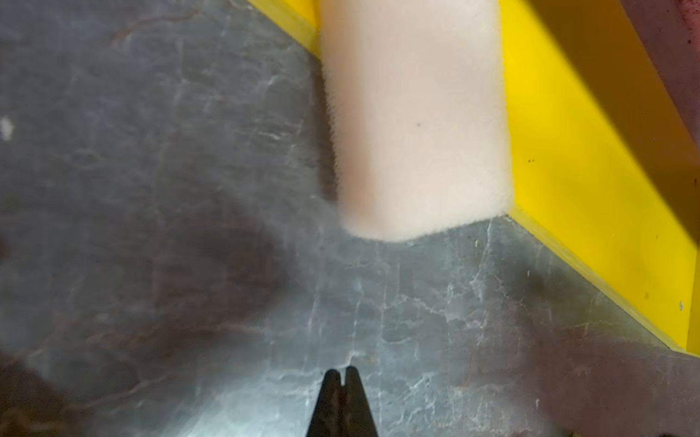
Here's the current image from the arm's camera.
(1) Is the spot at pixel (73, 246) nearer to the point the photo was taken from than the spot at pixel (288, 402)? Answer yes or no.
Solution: yes
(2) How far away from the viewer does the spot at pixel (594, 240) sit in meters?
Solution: 0.228
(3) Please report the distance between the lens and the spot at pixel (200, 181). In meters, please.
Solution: 0.105
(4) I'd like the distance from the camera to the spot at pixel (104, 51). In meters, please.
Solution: 0.090
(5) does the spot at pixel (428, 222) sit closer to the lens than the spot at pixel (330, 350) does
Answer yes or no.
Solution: yes
